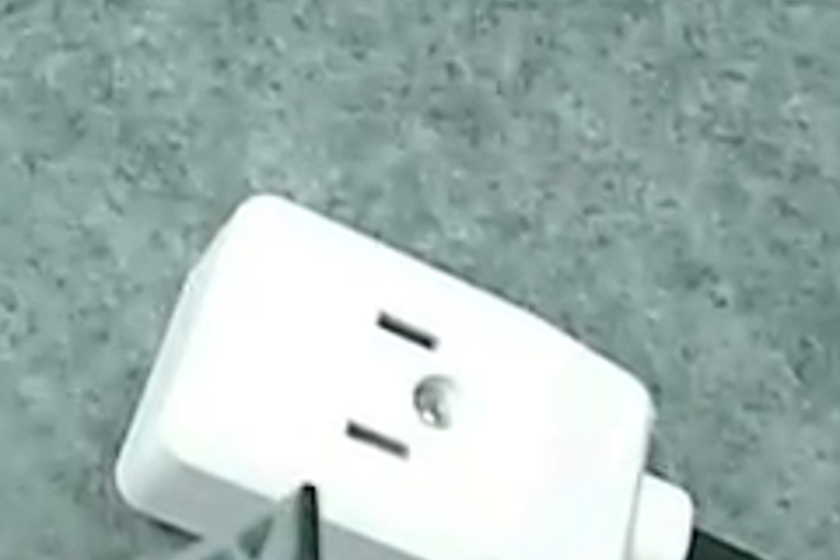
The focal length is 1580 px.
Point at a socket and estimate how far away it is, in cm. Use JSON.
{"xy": [400, 418], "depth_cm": 15.4}
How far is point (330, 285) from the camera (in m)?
0.16
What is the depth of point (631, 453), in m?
0.16
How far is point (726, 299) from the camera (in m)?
0.19
